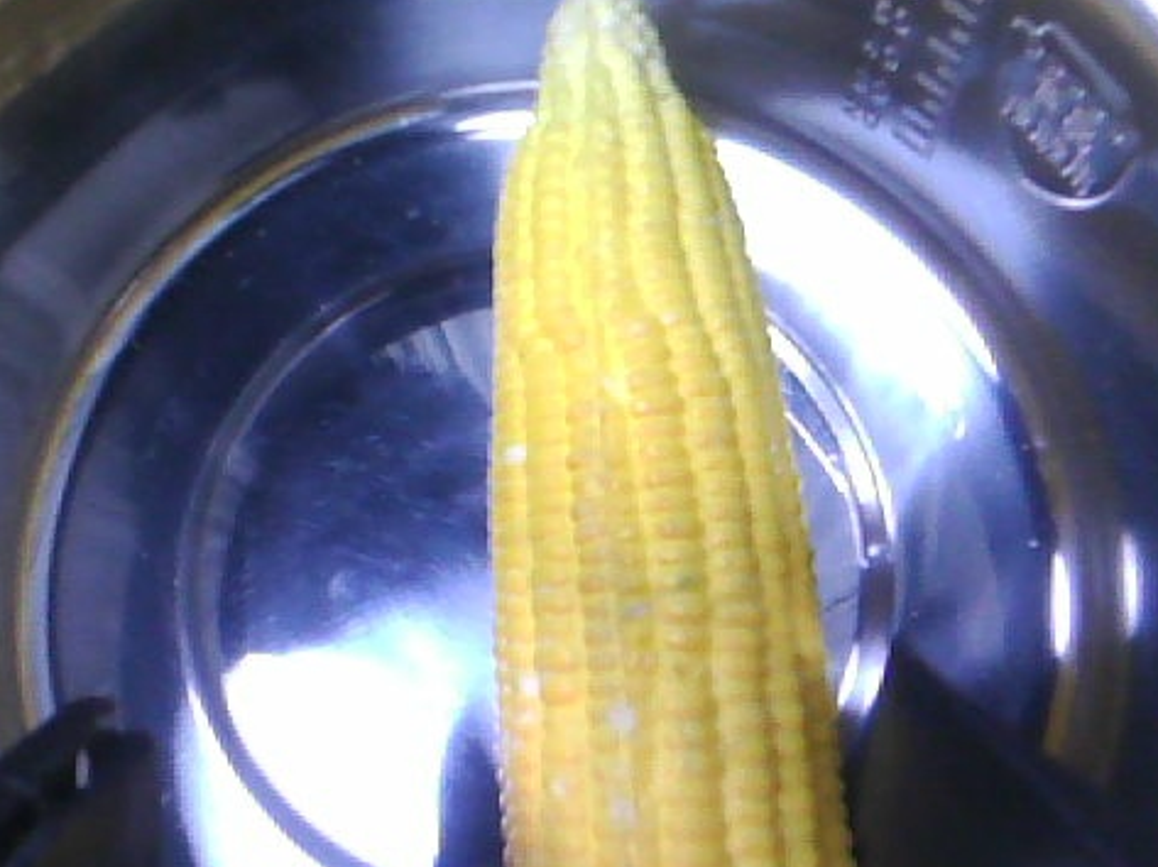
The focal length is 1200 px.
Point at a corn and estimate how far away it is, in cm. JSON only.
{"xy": [674, 819], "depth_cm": 11.9}
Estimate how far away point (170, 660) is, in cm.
21.4
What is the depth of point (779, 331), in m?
0.21
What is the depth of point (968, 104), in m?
0.18
